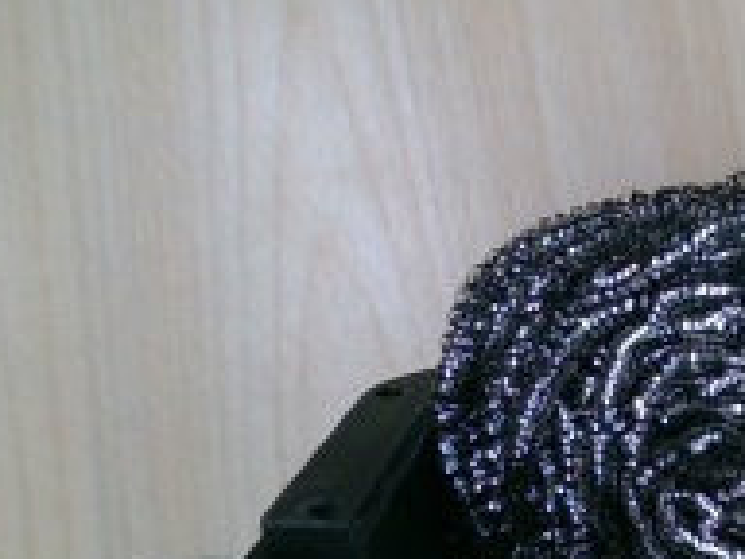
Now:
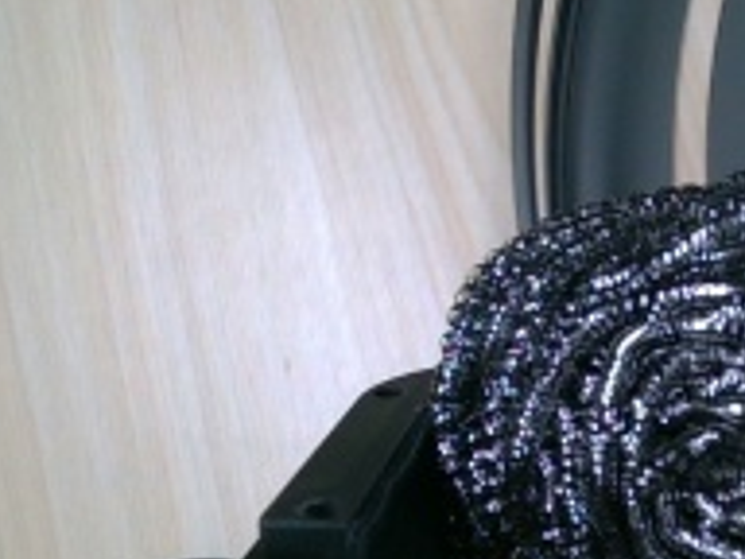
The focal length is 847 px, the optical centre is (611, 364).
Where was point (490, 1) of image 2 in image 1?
out of view
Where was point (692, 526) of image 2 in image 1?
moved
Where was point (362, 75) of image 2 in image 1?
out of view
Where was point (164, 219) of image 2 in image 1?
out of view
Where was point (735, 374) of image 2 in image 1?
moved
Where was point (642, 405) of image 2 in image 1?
moved
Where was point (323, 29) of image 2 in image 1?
out of view
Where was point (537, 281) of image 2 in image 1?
on the gripper
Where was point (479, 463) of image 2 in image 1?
on the gripper
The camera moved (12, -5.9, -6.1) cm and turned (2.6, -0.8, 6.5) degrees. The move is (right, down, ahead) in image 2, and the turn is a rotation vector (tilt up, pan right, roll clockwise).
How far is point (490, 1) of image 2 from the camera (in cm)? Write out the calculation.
In image 1: out of view, so can't triangulate
Estimated depth: about 19.9 cm
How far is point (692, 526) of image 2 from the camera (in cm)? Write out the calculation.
In image 1: it moved, so can't triangulate
Estimated depth: about 6.5 cm
